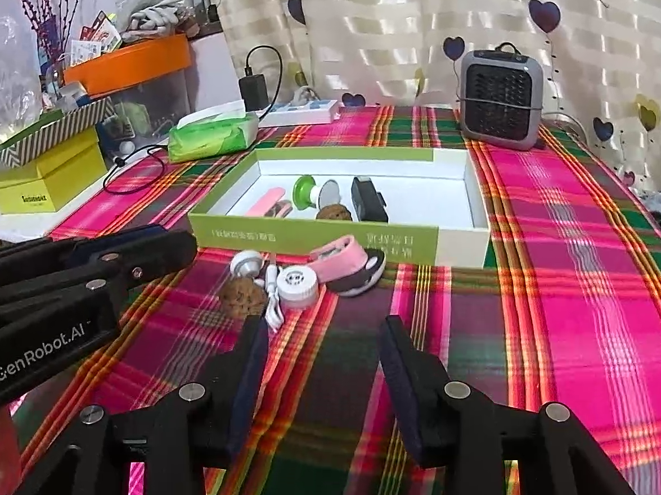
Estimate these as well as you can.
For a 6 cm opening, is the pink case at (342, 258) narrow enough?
Yep
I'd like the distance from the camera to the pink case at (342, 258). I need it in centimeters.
22.6
